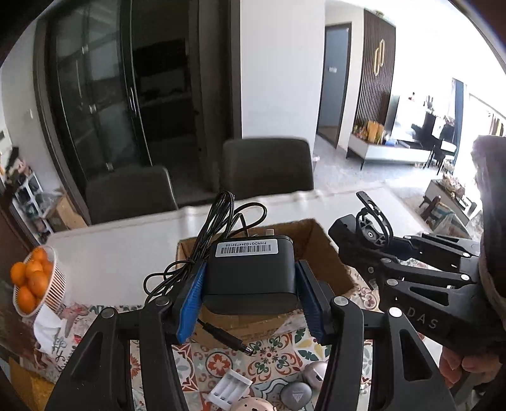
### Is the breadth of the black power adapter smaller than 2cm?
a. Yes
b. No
b

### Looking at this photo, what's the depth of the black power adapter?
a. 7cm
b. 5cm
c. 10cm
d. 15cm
c

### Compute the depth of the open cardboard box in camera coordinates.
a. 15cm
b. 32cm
b

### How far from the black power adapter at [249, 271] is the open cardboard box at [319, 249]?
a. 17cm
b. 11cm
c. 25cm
c

